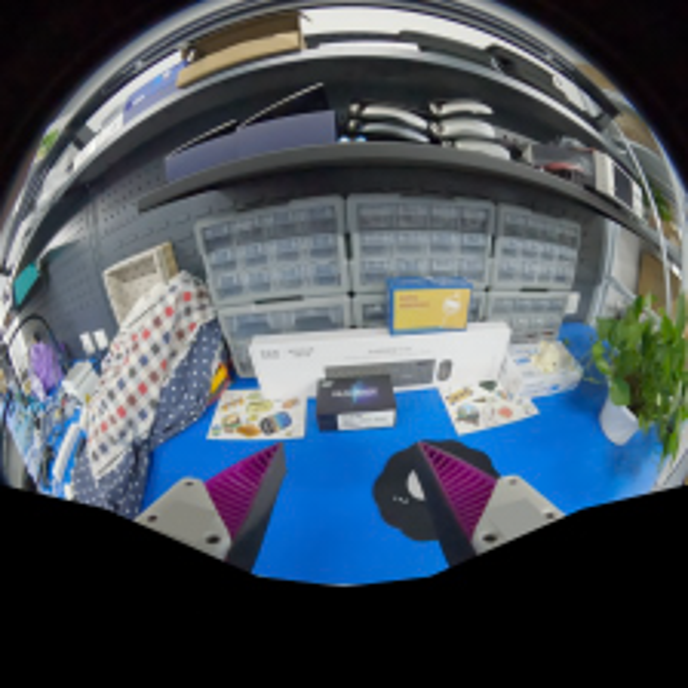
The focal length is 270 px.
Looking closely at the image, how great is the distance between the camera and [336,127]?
11.70 inches

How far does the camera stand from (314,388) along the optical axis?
55.7 centimetres

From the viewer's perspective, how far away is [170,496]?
7.7 cm

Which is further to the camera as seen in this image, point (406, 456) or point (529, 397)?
point (529, 397)

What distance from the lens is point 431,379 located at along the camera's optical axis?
54.6cm

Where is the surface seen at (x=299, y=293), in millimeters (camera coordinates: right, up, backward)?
(-88, 97, -515)

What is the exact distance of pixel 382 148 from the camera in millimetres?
251

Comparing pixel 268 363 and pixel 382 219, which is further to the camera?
pixel 268 363

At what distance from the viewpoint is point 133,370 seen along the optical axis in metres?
0.410

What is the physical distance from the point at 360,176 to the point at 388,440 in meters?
0.560

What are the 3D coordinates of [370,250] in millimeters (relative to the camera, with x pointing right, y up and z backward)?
(46, 168, -467)

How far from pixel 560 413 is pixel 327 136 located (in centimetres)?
69.4

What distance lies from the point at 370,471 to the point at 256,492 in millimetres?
356

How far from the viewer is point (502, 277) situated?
0.492 metres

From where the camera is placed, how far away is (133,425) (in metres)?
0.402

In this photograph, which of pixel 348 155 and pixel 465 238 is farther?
pixel 465 238

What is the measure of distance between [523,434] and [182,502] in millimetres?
552

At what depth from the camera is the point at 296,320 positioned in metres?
0.546

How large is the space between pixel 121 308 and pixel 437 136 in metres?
0.946

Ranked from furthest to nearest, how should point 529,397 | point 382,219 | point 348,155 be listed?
point 529,397
point 382,219
point 348,155

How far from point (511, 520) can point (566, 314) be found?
101.7 centimetres

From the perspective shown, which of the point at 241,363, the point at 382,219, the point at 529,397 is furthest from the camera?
the point at 241,363

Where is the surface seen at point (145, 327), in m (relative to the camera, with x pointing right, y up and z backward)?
(-0.419, 0.034, -0.451)
